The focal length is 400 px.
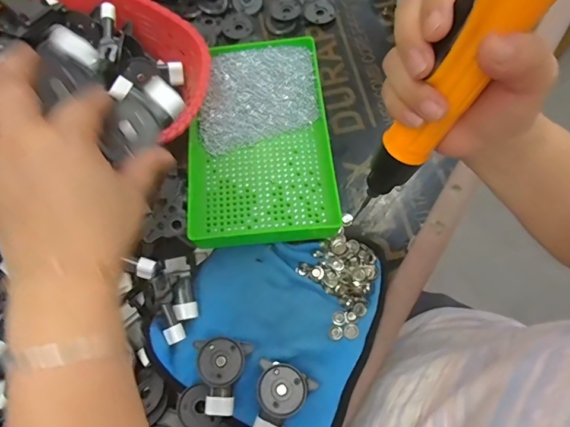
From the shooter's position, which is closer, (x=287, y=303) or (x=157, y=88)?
(x=157, y=88)

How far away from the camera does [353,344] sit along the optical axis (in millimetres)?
381

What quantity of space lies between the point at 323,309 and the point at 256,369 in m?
0.09

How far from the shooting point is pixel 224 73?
46.7cm

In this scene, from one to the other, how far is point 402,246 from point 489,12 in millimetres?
268

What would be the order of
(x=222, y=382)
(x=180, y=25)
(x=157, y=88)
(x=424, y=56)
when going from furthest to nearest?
(x=180, y=25)
(x=222, y=382)
(x=157, y=88)
(x=424, y=56)

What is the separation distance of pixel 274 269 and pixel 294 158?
123mm

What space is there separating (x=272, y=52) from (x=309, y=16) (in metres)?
0.10

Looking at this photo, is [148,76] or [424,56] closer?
[424,56]

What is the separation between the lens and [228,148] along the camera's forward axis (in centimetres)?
44.4

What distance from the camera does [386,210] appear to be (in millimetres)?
429

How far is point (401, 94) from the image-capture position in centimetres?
22.6

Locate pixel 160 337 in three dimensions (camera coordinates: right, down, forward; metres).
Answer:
(-0.121, 0.119, 0.383)

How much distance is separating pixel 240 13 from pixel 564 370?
0.52m

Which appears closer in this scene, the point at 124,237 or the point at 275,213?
the point at 124,237

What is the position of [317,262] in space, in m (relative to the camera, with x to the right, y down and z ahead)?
(0.033, 0.050, 0.406)

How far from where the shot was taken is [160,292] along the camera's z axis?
0.38m

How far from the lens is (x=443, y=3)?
192 millimetres

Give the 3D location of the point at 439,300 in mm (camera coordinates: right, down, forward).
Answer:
(220, 124, 571)

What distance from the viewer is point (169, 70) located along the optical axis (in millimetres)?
446

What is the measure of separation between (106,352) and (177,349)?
0.21 metres

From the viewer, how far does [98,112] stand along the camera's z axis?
0.770 feet

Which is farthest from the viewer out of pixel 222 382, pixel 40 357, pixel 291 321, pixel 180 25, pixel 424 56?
pixel 180 25
